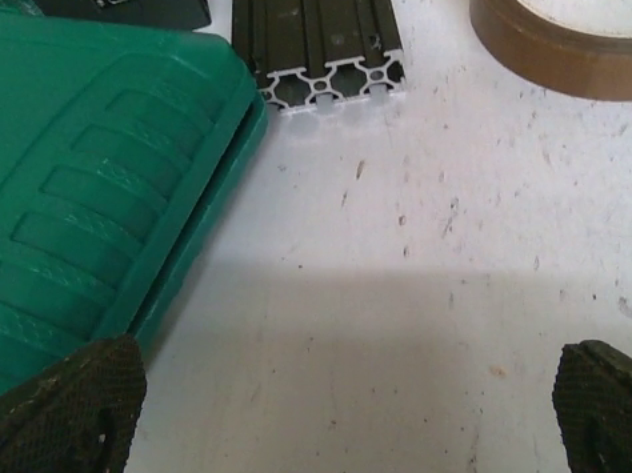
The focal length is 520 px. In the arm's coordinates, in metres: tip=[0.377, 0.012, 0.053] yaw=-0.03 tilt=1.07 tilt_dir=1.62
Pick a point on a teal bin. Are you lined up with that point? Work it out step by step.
Teal bin: pixel (84, 149)
Going straight down, the gripper lands at: (378, 419)
Error right in the picture ~ -0.066 m
Error up in the picture ~ 0.052 m
Picture right, in the arm's axes = (cos(yaw), sin(yaw)) = (cos(-0.03), sin(-0.03)) = (1.000, -0.030)
Picture up, in the arm's axes = (-sin(yaw), cos(yaw)) = (0.030, 1.000)
Move = error right * picture right + error up * picture up = -0.066 * (1.000, -0.030) + 0.052 * (0.030, 1.000) = (-0.064, 0.054) m
Target = tip + move = (0.377, 0.012) + (-0.064, 0.054) = (0.313, 0.066) m
Distance to move = sqrt((-0.064)**2 + 0.054**2) = 0.084 m
Lined up (within 0.02 m)? 0.084 >= 0.02, so no
